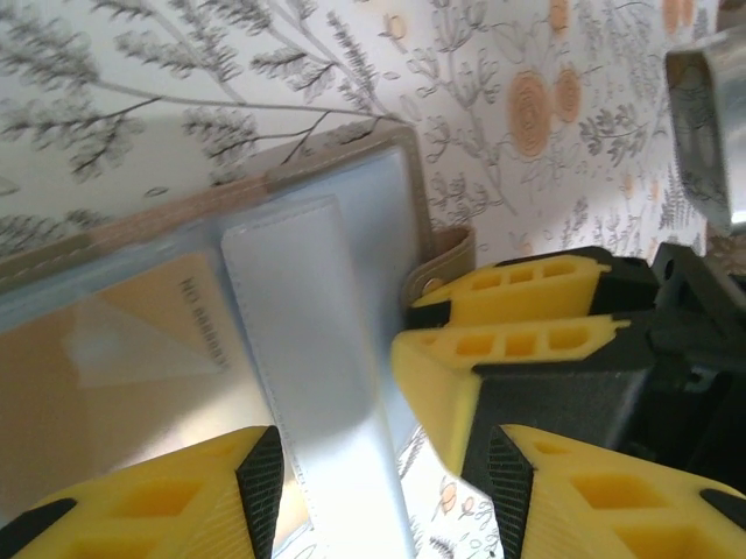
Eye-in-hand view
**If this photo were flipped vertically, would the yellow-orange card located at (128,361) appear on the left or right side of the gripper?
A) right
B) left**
B

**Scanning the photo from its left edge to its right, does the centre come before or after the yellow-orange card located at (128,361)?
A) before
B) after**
B

